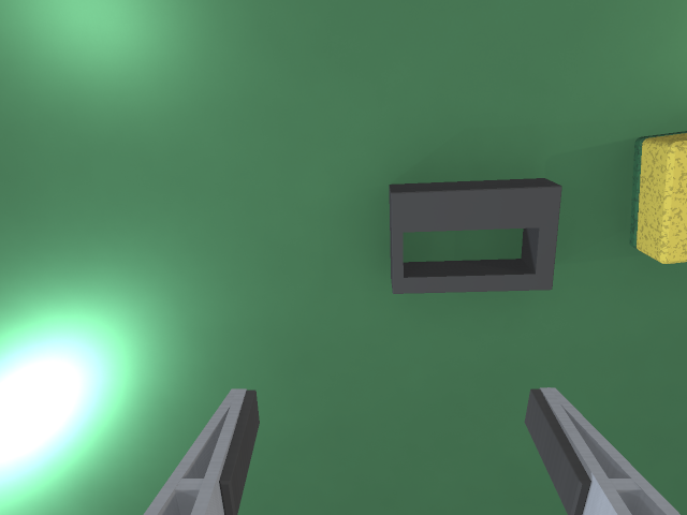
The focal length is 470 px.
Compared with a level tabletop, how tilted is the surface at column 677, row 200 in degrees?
0°
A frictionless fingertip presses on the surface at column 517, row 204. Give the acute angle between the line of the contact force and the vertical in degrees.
0°
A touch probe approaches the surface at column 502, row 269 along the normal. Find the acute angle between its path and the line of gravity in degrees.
89°
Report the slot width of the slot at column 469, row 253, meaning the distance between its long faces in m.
0.024 m
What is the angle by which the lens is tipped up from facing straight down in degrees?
19°
